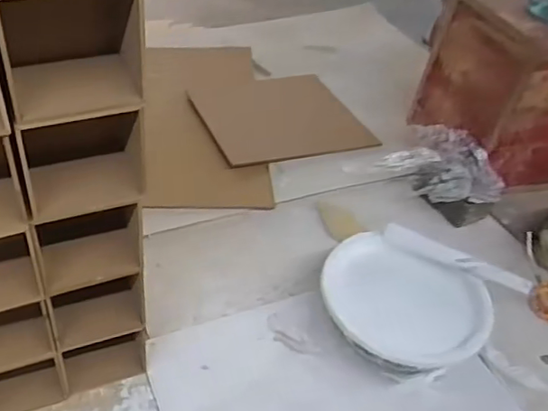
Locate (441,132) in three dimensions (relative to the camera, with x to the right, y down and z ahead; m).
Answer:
(0.302, -0.136, 1.118)

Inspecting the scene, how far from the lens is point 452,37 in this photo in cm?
111.5

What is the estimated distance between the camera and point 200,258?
91.8cm

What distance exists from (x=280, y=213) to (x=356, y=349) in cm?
29.3

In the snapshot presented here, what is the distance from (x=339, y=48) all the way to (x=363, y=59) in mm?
91

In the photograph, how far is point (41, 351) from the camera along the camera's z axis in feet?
2.180

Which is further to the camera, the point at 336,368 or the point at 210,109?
the point at 210,109

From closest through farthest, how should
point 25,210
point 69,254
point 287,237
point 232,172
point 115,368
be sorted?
point 25,210 < point 69,254 < point 115,368 < point 287,237 < point 232,172

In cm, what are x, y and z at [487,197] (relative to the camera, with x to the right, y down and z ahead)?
(36.9, -1.6, 108.6)

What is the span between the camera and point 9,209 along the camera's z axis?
49.7 cm

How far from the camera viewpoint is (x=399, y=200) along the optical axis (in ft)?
3.599

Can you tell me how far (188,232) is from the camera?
0.952m

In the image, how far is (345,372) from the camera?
83.8cm

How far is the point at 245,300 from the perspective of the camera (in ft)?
2.945

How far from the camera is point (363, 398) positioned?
84.0cm

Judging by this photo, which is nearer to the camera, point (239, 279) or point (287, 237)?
point (239, 279)

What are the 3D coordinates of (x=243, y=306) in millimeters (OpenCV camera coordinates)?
(-51, 156, 894)

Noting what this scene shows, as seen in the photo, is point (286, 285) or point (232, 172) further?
point (232, 172)

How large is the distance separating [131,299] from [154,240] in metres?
0.266

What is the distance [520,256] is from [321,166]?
1.211 feet

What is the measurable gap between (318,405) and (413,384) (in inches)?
5.28

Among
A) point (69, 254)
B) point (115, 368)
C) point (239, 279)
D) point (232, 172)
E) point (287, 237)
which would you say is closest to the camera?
point (69, 254)

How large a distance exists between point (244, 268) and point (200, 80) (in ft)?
2.011
